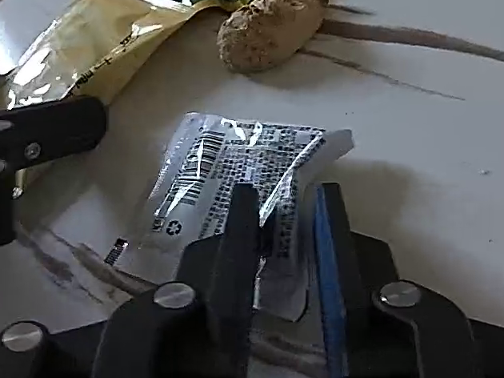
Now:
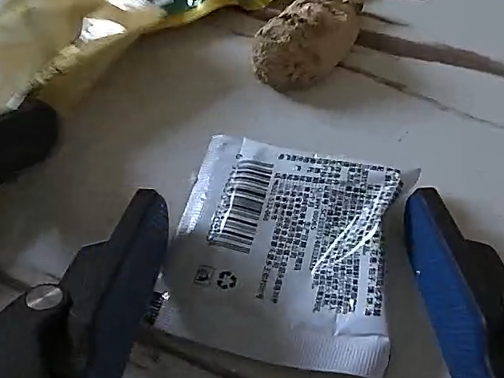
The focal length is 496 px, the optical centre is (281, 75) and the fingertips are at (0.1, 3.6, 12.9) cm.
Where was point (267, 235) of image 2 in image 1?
[212, 191]
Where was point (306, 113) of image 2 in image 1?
[267, 92]
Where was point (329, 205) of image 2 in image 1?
[263, 163]
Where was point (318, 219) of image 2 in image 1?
[254, 177]
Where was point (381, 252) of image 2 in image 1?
[296, 201]
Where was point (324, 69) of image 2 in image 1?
[282, 53]
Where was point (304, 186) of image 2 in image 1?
[245, 149]
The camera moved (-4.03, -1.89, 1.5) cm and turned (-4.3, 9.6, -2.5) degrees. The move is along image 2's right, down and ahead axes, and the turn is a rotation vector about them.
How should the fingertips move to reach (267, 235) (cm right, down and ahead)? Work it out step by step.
Same point in image 1: (212, 191)
Lens distortion: small
With the camera's turn undone = (212, 191) rotated by (4.3, -9.6, 2.5) degrees = (122, 151)
Parallax in x = 122 - 267 = -145 px
Pixels from centre = 122 - 281 = -159 px
Depth = (focal length × move right - pixels from centre × move ahead) / parallax = (496 × (-4.03) - (-159) × 1.5) / (-145) = (-1998.88 - (-238.5)) / (-145) = -1760.38 / (-145) = 12.1 cm
Right of the camera = (x - centre x) × depth / focal length = (267 - 281) × 12.1 / 496 = -0.3 cm
Down from the camera = (y - centre y) × depth / focal length = (235 - 75) × 12.1 / 496 = 3.9 cm
Offset = (right, down, depth) - fingertips = (-0.3, 3.9, 12.1) - (0.1, 3.6, 12.9) = (-0.4, 0.3, -0.8) cm
Between the fingers? yes
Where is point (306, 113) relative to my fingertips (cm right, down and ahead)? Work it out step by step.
Same point in image 1: (267, 92)
Lens distortion: small
With the camera's turn undone = (267, 92) rotated by (4.3, -9.6, 2.5) degrees = (183, 52)
Parallax in x = 183 - 306 = -123 px
Pixels from centre = 183 - 281 = -98 px
Depth = (focal length × move right - pixels from centre × move ahead) / parallax = (496 × (-4.03) - (-98) × 1.5) / (-123) = (-1998.88 - (-147)) / (-123) = -1851.88 / (-123) = 15.1 cm
Right of the camera = (x - centre x) × depth / focal length = (306 - 281) × 15.1 / 496 = 0.8 cm
Down from the camera = (y - centre y) × depth / focal length = (113 - 75) × 15.1 / 496 = 1.2 cm
Offset = (right, down, depth) - fingertips = (0.8, 1.2, 15.1) - (0.1, 3.6, 12.9) = (0.7, -2.4, 2.2) cm
Between the fingers? no
